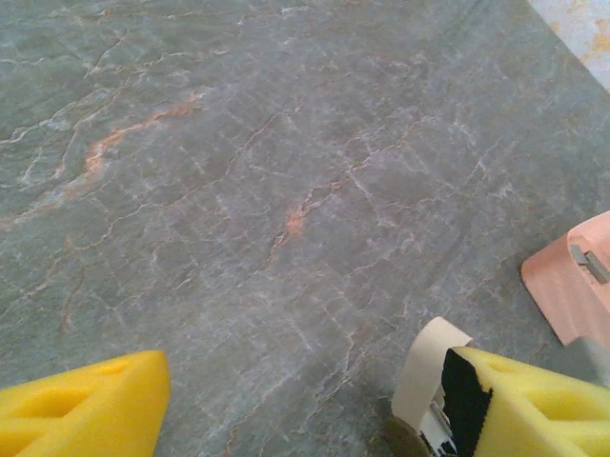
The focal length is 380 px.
In terms of distance to the camera, which is greater: point <245, 265> or point <210, 102>?
A) point <210, 102>
B) point <245, 265>
=> A
Guess how far point <314, 363> is from the lens.
A) 19.0 centimetres
B) 10.4 centimetres
C) 5.7 centimetres
D) 34.7 centimetres
=> A
Depth of point <518, 276> from the viewer?
A) 27.7 centimetres
B) 16.5 centimetres
=> A
Which of point <313, 395> and point <583, 411> is the camera farther from?
A) point <583, 411>
B) point <313, 395>
=> B
In the actual world, point <245, 265> is how far from point <210, 102>?
A) 11.5 centimetres
B) 18.8 centimetres
=> A
Measure the straight-line distance from point <314, 363> to point <518, 276>.
A) 6.7 centimetres
B) 11.0 centimetres
C) 18.1 centimetres
D) 4.1 centimetres
=> C
